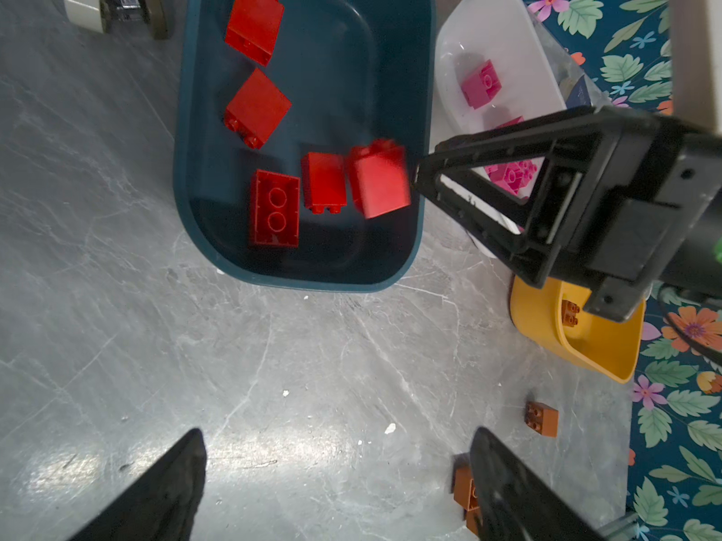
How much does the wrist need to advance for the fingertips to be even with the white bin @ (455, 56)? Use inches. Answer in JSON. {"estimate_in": 13.1}
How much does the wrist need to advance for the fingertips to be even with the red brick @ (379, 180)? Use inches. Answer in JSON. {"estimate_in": 5.7}
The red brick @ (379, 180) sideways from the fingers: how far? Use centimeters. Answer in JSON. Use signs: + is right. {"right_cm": 2.2}
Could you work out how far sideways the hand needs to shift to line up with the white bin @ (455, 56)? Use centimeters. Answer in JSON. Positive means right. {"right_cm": 11.9}
